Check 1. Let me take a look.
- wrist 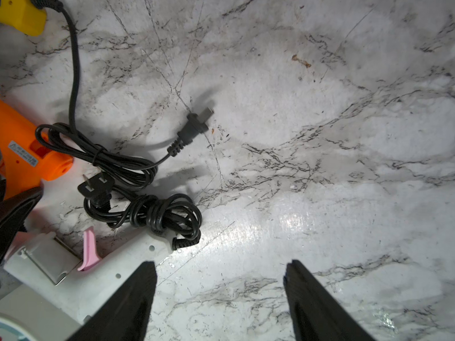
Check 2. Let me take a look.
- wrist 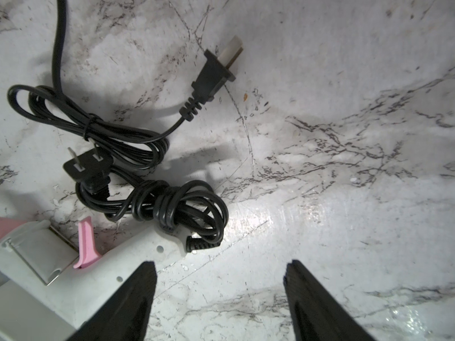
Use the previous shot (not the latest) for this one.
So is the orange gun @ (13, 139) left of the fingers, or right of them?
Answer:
Left
